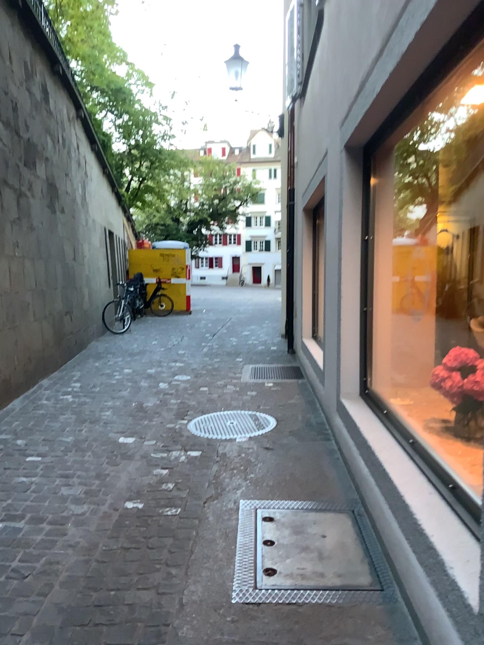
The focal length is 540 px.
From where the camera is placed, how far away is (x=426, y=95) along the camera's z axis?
92.9 inches

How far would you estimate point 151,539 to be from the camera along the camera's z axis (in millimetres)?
2508

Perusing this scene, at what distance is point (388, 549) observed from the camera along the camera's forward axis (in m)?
2.14

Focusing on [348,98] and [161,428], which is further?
[161,428]

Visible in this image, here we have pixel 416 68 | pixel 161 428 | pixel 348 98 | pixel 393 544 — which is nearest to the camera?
pixel 393 544

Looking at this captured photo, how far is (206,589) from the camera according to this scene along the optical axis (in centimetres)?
209

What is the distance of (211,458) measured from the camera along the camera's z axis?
11.7 ft

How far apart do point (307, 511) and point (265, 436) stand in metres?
1.31

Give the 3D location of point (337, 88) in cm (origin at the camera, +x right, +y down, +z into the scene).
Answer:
(67, -157, 369)

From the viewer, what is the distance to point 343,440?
351 centimetres

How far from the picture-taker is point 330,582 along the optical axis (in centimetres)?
212

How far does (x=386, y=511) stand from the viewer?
2.26 m

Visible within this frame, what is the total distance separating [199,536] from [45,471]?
1303 mm

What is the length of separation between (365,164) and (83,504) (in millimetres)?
2694

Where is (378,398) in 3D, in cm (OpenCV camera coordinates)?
(91, 55, 355)

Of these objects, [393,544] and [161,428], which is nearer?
[393,544]

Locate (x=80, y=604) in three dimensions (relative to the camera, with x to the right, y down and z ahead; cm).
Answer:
(-61, 110, 204)

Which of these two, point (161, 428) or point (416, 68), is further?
point (161, 428)

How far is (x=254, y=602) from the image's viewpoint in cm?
200

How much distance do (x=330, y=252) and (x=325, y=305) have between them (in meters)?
0.45

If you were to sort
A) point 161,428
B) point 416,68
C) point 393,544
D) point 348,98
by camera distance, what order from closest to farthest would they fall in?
point 393,544
point 416,68
point 348,98
point 161,428

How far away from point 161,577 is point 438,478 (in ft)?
3.89

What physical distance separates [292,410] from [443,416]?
1.32 meters
